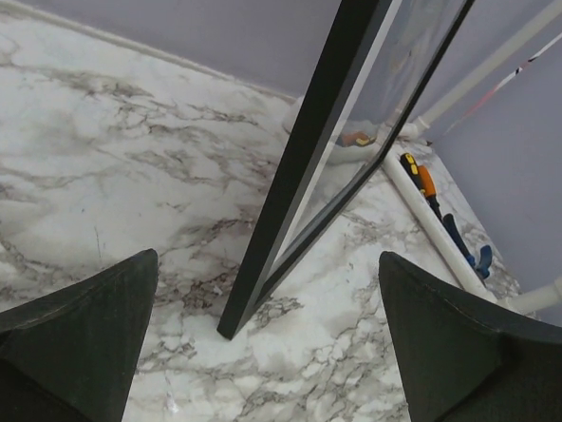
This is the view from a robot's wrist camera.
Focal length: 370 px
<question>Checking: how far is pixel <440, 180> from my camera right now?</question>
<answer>772 millimetres</answer>
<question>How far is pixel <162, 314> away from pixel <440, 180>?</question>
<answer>663 millimetres</answer>
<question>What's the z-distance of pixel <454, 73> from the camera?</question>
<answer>700 millimetres</answer>
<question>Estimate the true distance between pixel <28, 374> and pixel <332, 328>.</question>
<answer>325 millimetres</answer>
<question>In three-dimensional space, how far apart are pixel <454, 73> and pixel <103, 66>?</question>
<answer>610 millimetres</answer>
